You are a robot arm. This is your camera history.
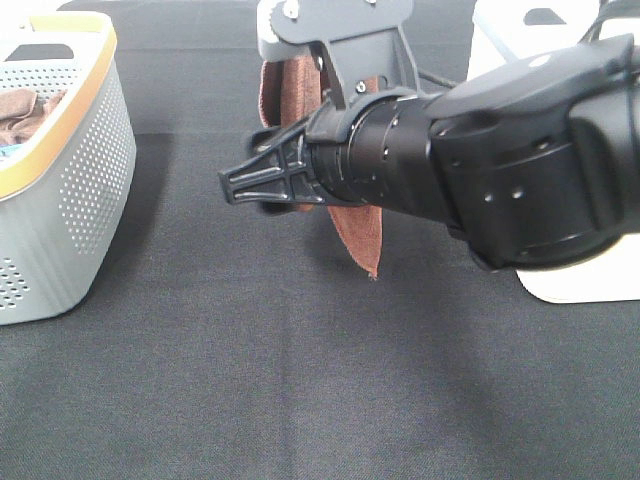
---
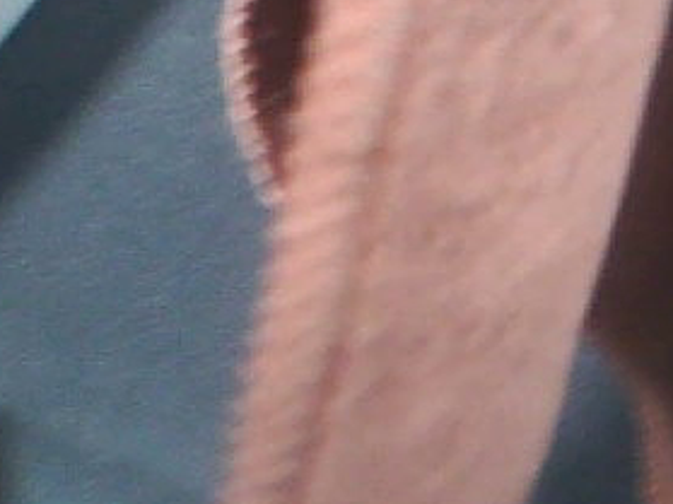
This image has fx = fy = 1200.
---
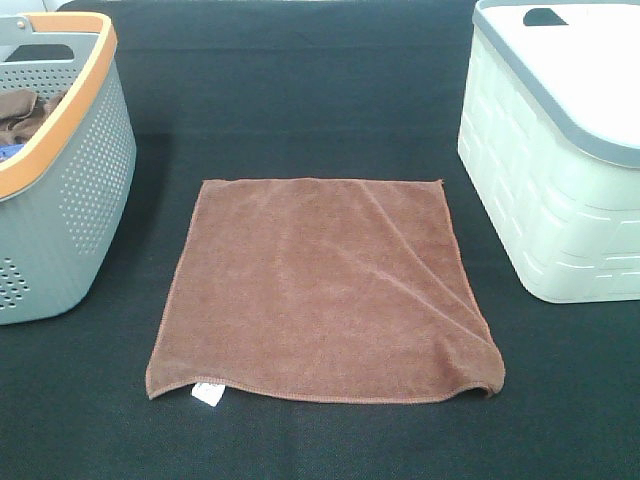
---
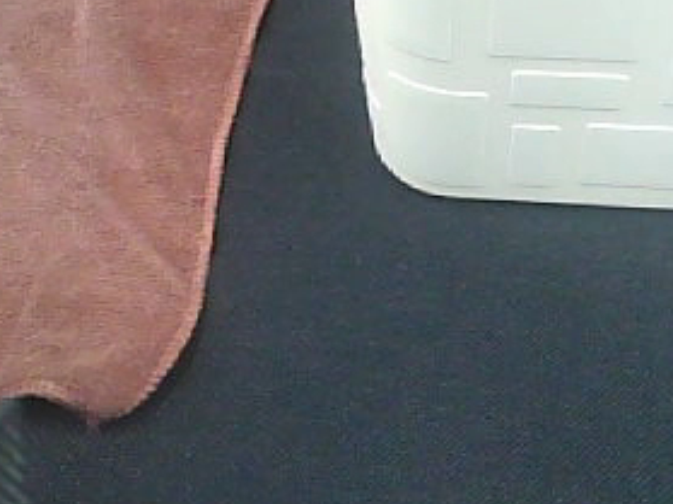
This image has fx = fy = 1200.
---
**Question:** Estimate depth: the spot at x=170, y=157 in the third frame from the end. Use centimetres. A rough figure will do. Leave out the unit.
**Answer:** 41

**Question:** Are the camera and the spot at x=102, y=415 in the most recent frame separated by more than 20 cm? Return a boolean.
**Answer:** True

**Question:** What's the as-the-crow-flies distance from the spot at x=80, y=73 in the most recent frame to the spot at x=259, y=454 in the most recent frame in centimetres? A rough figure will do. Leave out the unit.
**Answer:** 18

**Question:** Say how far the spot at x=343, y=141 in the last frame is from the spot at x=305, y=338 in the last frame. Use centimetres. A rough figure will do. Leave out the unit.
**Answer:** 9

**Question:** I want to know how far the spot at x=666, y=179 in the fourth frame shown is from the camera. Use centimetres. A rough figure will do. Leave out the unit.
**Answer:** 42

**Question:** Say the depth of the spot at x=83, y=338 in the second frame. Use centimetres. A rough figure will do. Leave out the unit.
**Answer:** 37

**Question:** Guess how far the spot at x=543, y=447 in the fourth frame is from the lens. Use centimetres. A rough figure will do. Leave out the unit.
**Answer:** 38

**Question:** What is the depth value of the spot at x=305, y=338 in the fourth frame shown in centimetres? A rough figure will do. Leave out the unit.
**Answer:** 41

